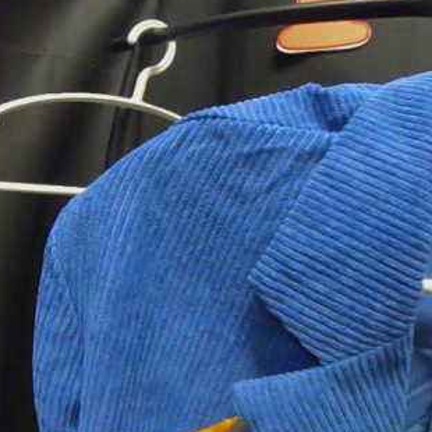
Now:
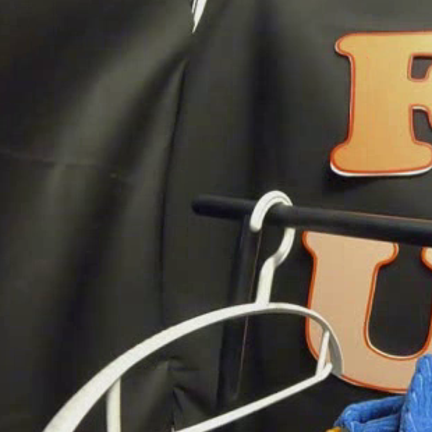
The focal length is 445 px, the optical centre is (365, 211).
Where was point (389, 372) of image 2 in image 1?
hidden
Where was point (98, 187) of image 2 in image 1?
[78, 76]
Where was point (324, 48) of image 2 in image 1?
out of view
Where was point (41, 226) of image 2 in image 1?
hidden
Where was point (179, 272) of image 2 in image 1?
hidden
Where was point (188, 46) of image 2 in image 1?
out of view
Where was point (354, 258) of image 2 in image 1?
hidden
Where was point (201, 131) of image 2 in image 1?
hidden
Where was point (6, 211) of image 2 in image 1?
out of view
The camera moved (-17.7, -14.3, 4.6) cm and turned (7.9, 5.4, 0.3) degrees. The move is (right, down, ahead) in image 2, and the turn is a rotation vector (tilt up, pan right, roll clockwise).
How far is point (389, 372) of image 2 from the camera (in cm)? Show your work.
In image 1: hidden, so can't triangulate
Depth by eye ≈ 68.5 cm
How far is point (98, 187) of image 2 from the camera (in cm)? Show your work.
In image 1: (78, 76)
Lens distortion: too large to triangulate
Depth by eye ≈ 57.9 cm
